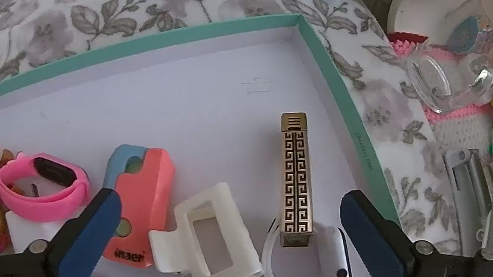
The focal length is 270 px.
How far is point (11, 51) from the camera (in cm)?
20.6
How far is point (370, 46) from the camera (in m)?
0.231
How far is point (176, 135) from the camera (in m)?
0.178
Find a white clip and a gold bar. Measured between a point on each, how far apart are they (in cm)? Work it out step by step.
White clip: at (177, 251), depth ≈ 12.0 cm
Gold bar: at (296, 199), depth ≈ 12.4 cm
Offset across the image ≈ 6.6 cm
Depth offset = 12.4 - 12.0 = 0.4 cm
Total distance = √(offset across the image² + depth offset²) = √(6.6² + 0.4²) = 6.6 cm
